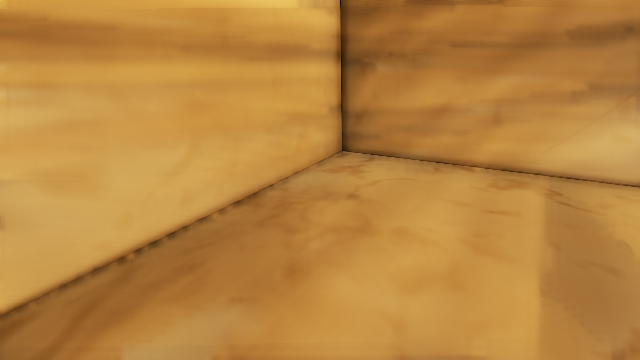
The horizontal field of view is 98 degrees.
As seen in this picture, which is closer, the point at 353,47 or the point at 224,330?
the point at 224,330

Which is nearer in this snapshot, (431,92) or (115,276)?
(115,276)

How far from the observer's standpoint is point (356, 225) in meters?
0.15

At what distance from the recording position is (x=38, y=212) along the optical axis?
0.10 m

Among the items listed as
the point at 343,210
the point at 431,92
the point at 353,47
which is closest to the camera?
the point at 343,210

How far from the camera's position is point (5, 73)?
0.09 metres

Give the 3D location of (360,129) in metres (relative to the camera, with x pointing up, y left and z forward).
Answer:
(0.051, -0.041, 0.281)

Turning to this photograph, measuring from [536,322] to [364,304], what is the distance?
0.180 ft

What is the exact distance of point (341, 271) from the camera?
11.7cm

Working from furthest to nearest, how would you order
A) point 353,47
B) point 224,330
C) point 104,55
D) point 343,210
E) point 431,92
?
point 353,47, point 431,92, point 343,210, point 104,55, point 224,330

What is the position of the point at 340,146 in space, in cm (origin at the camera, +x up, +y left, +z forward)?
(3.5, -2.2, 29.6)

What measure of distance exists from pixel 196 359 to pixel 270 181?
0.14m

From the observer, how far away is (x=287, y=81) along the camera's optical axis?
21.0 centimetres

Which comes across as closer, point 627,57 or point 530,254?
point 530,254

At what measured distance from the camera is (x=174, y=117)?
0.14 meters

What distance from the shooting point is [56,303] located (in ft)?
0.35

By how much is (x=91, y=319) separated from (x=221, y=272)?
0.04 meters

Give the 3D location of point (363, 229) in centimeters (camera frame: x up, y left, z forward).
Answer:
(-2.6, -2.3, 14.8)

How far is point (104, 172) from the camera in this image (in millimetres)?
121

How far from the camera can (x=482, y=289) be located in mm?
105

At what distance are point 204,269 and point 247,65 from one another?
124 mm

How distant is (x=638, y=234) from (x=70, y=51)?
0.26 m

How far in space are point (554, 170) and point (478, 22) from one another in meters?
0.12
